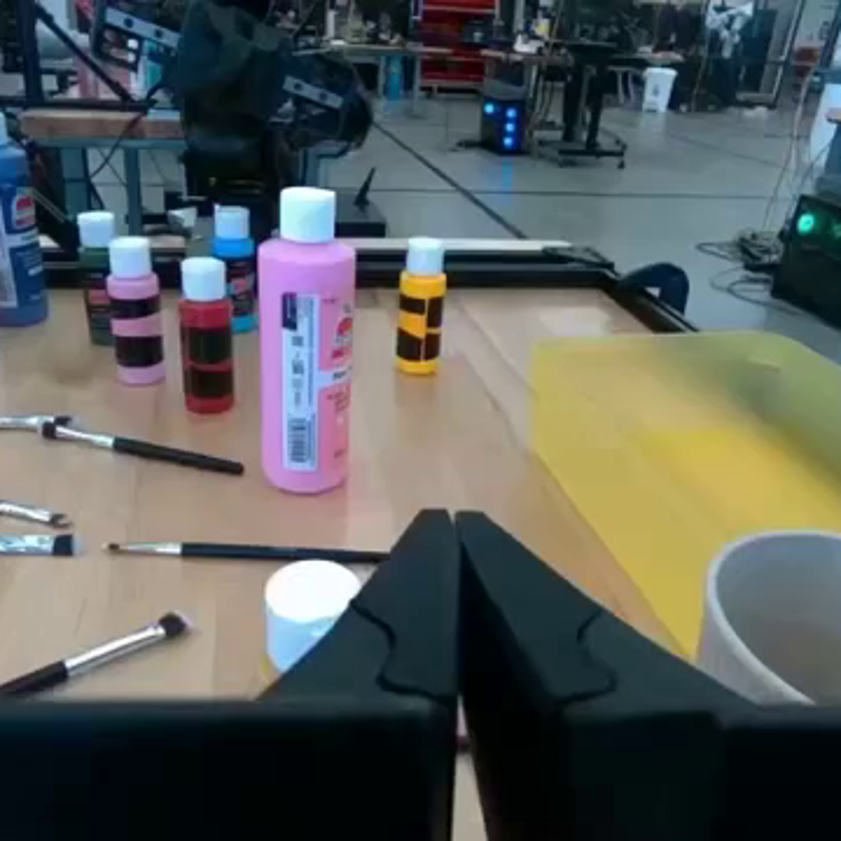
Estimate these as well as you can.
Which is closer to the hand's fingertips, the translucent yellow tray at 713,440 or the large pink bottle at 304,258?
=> large pink bottle
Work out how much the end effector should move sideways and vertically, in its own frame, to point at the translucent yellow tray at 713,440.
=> 208 mm to the right; 139 mm down
